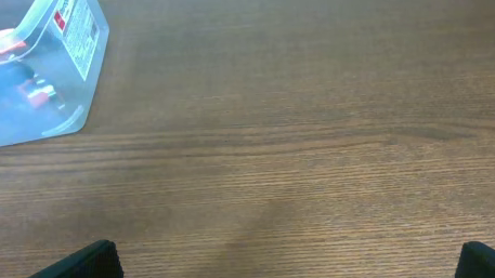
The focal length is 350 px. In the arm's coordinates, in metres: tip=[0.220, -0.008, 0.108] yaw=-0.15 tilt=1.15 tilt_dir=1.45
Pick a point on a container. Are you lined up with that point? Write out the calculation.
Container: pixel (26, 29)
Spot straight below the gripper: below the picture
Offset right in the picture ≈ -0.177 m
Offset up in the picture ≈ 0.166 m
Picture right, in the arm's axes = (cos(yaw), sin(yaw)) = (cos(-0.15), sin(-0.15)) = (0.989, -0.149)
Picture up, in the arm's axes = (-sin(yaw), cos(yaw)) = (0.149, 0.989)
Move = offset right × picture right + offset up × picture up = -0.177 × (0.989, -0.149) + 0.166 × (0.149, 0.989) = (-0.150, 0.191) m
New position = tip + move = (0.220, -0.008) + (-0.150, 0.191) = (0.070, 0.183) m
Distance to move = √((-0.150)² + 0.191²) = 0.243 m
Lined up (within 0.02 m)? 0.243 ≥ 0.02, so no
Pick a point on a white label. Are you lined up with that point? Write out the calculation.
White label: pixel (75, 22)
Spot straight below the gripper: below the picture
Offset right in the picture ≈ -0.186 m
Offset up in the picture ≈ 0.229 m
Picture right, in the arm's axes = (cos(yaw), sin(yaw)) = (cos(-0.15), sin(-0.15)) = (0.989, -0.149)
Picture up, in the arm's axes = (-sin(yaw), cos(yaw)) = (0.149, 0.989)
Move = offset right × picture right + offset up × picture up = -0.186 × (0.989, -0.149) + 0.229 × (0.149, 0.989) = (-0.150, 0.254) m
New position = tip + move = (0.220, -0.008) + (-0.150, 0.254) = (0.070, 0.246) m
Distance to move = √((-0.150)² + 0.254²) = 0.295 m
Lined up (within 0.02 m)? 0.295 ≥ 0.02, so no
